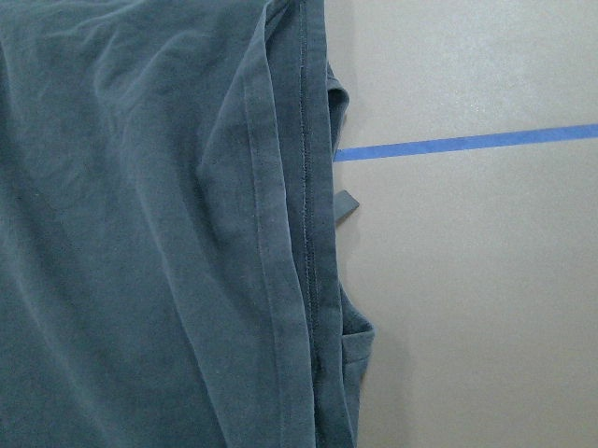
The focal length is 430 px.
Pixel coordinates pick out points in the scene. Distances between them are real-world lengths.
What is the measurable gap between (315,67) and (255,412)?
0.252m

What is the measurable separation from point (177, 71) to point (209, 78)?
1.14 inches

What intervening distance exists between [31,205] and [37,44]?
18.2cm

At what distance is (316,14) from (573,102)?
206 mm

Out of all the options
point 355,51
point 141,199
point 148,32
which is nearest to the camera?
point 141,199

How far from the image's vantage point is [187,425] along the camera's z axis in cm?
27.6

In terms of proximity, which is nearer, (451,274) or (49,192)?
(451,274)

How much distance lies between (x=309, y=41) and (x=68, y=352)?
0.299 meters

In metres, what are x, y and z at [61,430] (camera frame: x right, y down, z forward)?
(-0.164, 0.143, 0.295)

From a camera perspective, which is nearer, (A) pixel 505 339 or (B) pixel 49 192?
(A) pixel 505 339

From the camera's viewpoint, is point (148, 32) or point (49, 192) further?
point (148, 32)

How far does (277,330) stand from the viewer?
0.897 ft

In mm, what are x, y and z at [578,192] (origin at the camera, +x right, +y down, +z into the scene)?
(180, -19, 278)

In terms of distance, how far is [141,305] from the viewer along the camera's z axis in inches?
12.16

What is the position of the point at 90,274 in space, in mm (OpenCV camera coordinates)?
(-159, 40, 326)

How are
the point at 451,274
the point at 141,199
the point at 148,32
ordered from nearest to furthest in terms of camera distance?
the point at 451,274
the point at 141,199
the point at 148,32

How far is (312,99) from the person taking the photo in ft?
1.083

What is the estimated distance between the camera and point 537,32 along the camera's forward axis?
0.320 meters

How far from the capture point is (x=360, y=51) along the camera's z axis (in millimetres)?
349

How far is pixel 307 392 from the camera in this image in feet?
0.822

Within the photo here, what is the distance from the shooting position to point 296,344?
266 mm

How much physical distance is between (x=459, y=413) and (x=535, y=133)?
19.1 cm

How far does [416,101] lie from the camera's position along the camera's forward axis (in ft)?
1.062
